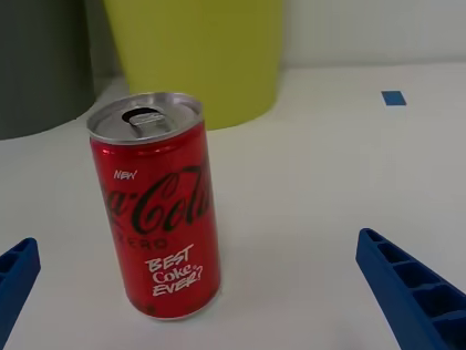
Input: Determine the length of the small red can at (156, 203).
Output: About 4.4 inches.
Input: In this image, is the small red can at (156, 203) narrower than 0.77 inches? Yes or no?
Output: No.
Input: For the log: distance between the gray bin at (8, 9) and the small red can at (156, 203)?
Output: About 11.5 inches.
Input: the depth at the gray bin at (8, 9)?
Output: About 15.4 inches.
